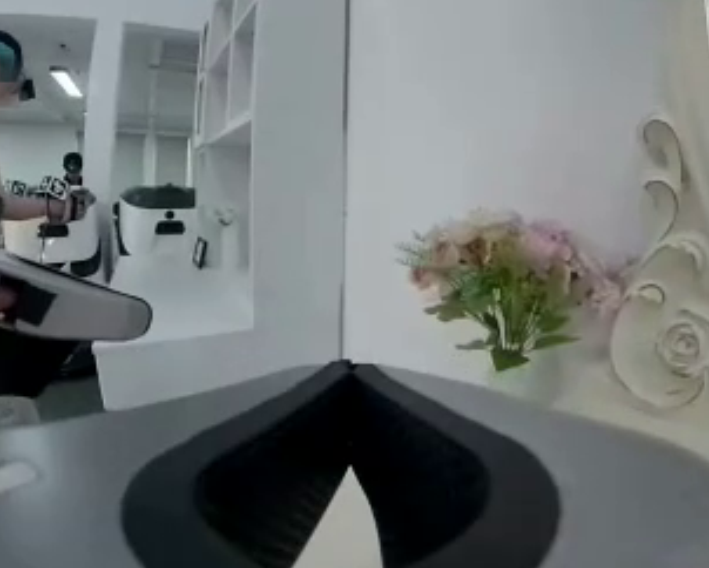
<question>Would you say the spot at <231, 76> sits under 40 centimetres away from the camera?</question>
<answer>no</answer>
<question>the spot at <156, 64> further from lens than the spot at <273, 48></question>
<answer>yes</answer>
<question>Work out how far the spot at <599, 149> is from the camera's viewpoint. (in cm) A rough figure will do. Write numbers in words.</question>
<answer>thirty-six centimetres</answer>
